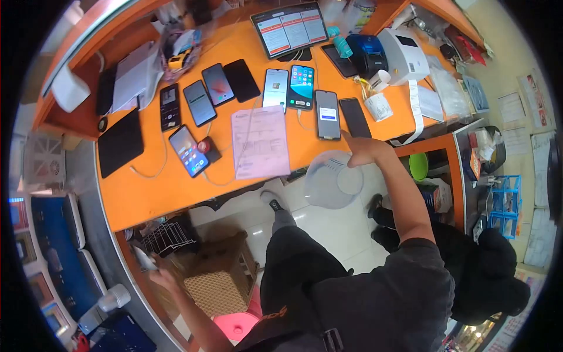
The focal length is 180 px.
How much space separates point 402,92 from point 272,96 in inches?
22.94

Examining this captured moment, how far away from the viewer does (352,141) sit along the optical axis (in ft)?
1.40

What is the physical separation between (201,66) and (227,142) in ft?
1.04

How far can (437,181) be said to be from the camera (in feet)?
3.30

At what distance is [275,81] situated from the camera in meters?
0.52

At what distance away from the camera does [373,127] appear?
0.57m

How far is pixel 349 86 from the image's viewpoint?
1.830ft

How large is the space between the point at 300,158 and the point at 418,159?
1.14m

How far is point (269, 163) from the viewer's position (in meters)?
0.52

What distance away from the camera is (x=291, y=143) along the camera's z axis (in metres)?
0.53

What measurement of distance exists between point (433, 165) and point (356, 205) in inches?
30.56

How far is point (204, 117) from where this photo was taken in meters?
0.49

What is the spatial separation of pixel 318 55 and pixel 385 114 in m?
0.32

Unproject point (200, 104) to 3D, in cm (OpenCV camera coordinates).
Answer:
(-27.3, -23.3, 49.2)

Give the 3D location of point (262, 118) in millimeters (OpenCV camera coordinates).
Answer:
(-71, -177, 512)

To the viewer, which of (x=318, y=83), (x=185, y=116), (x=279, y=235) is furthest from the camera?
(x=279, y=235)

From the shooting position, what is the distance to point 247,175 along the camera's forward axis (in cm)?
51.4

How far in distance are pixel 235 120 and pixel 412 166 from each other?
124.9cm

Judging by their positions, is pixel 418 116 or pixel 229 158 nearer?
pixel 229 158

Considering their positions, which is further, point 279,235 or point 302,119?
point 279,235

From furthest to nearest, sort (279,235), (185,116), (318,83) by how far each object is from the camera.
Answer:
(279,235) > (318,83) > (185,116)

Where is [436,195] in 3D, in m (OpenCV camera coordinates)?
(1.106, 0.126, 0.989)
